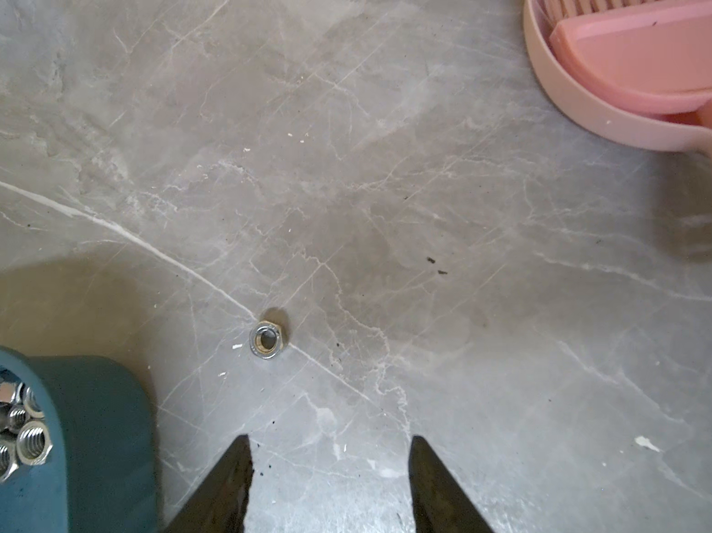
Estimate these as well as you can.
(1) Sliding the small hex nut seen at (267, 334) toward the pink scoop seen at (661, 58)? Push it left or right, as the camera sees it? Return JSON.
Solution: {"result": "right"}
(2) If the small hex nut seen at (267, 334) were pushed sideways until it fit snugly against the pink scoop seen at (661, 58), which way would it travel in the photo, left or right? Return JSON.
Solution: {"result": "right"}
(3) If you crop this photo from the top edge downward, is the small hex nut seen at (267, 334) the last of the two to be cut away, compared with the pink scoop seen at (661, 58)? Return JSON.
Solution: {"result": "yes"}
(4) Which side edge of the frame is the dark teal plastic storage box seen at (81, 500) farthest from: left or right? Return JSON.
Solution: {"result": "right"}
